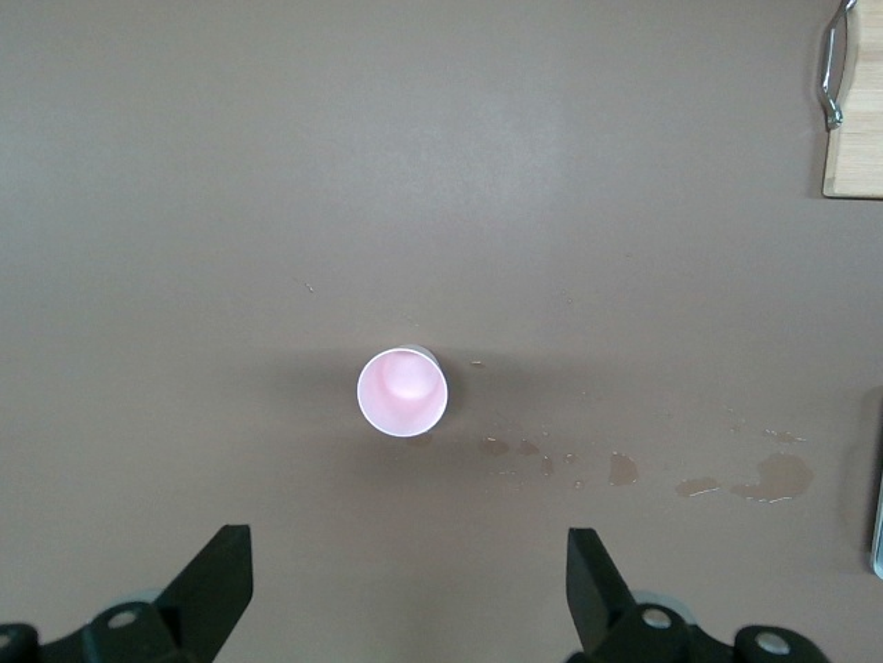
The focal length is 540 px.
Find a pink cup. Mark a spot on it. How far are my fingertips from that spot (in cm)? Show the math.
Where the fingertips would meet: at (412, 540), depth ≈ 16.4 cm
Pink cup: at (403, 387), depth ≈ 52.4 cm
Forward = object depth - fingertip depth = 52.4 - 16.4 = 36.0 cm
Right of the fingertips ≈ -3.1 cm
Down from the fingertips ≈ -1.4 cm
Straight-line distance = sqrt(forward^2 + right^2 + down^2) = sqrt(36.0^2 + (-3.1)^2 + (-1.4)^2) = 36.2 cm
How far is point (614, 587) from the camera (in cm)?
11.7
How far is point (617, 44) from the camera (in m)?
0.477
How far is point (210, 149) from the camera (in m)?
0.495
